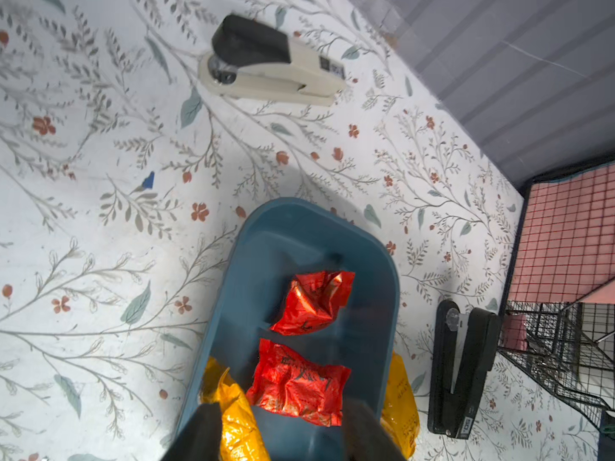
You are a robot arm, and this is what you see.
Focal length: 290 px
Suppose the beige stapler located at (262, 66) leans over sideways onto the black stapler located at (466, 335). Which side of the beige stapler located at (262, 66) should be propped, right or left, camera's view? Right
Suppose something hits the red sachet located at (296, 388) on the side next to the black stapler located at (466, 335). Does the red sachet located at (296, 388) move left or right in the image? Left
